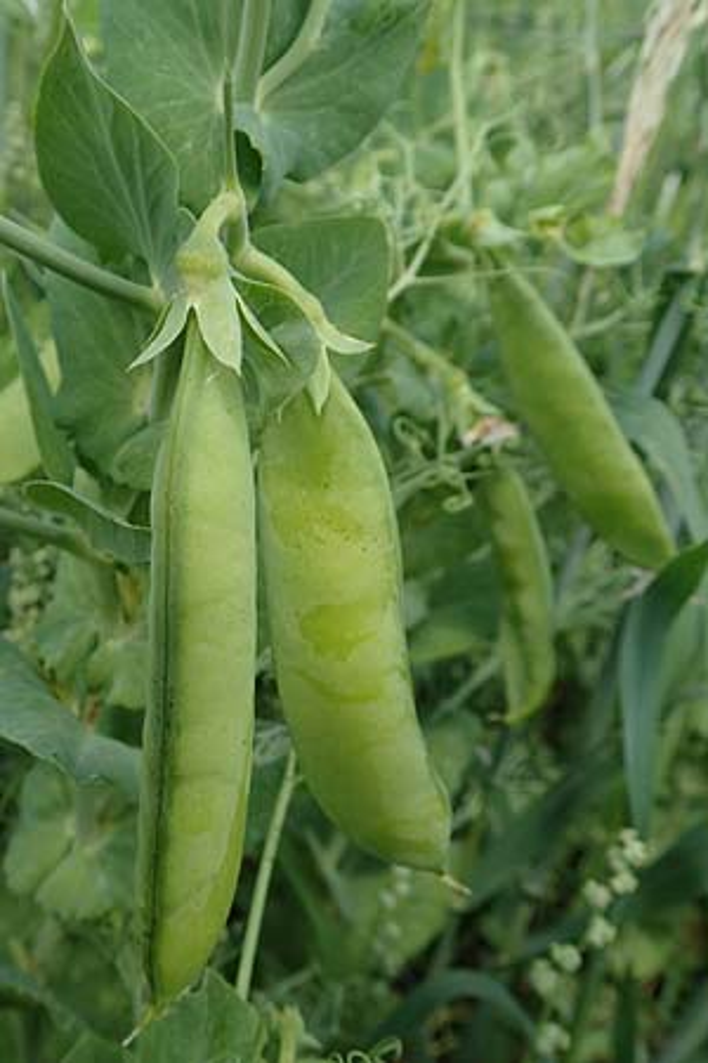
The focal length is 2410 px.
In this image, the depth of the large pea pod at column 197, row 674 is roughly 26.3 cm.
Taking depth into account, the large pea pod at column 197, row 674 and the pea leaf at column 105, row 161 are 7.3 cm apart.
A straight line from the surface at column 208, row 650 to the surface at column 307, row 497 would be 2.7 cm long.
